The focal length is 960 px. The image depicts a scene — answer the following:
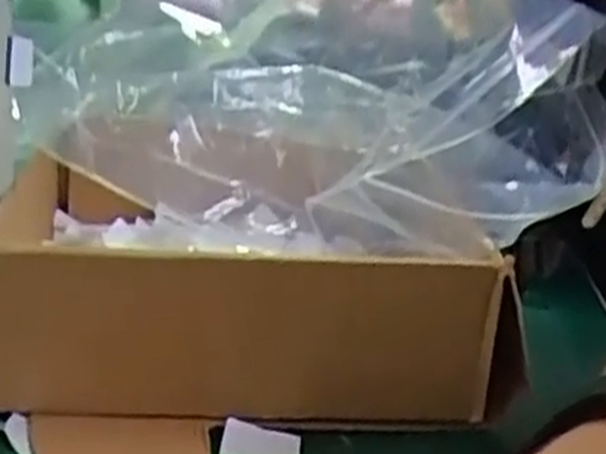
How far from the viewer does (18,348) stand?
14.46 inches

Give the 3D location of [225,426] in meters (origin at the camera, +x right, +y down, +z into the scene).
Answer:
(-0.030, 0.078, 0.375)

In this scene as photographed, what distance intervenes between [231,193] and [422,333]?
0.131 m

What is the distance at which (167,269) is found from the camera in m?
0.352

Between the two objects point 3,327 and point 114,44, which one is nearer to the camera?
point 3,327

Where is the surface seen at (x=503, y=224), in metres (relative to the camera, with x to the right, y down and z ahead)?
(0.082, -0.001, 0.389)

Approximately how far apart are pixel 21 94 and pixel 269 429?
0.191m

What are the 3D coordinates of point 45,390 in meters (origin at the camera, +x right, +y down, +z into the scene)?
(-0.099, 0.063, 0.377)

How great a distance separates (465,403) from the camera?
1.289ft

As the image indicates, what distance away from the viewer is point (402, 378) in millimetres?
392

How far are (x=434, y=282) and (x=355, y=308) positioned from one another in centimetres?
3.3

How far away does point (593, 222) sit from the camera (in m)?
0.538

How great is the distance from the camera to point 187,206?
491 mm

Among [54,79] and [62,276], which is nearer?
[62,276]

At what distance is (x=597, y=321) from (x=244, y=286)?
0.263 metres

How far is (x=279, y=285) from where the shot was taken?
364 mm

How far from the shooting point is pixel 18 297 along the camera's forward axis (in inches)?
14.03

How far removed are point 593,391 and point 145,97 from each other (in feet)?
1.038

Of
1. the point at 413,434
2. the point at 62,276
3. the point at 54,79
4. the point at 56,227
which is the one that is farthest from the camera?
the point at 56,227

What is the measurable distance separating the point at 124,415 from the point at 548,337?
257 millimetres

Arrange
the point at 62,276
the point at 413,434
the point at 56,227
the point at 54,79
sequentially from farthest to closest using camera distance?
the point at 56,227, the point at 54,79, the point at 413,434, the point at 62,276

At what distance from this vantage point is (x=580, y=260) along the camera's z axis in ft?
1.778

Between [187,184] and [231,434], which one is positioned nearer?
[231,434]
